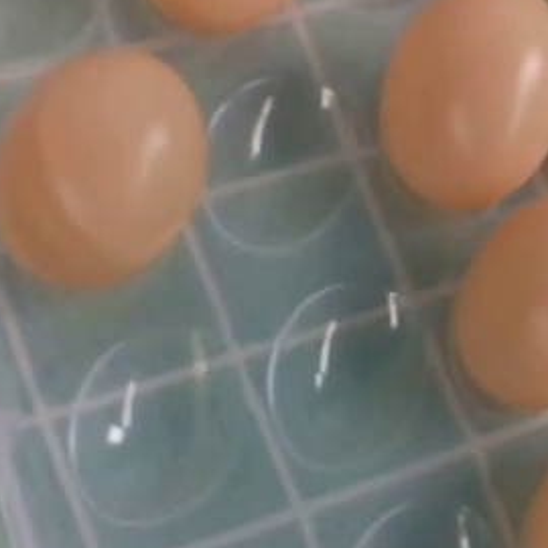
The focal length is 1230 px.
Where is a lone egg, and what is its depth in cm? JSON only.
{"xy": [94, 167], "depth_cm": 26.2}
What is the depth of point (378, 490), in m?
0.297
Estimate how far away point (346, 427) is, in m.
0.298
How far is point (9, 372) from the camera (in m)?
0.285
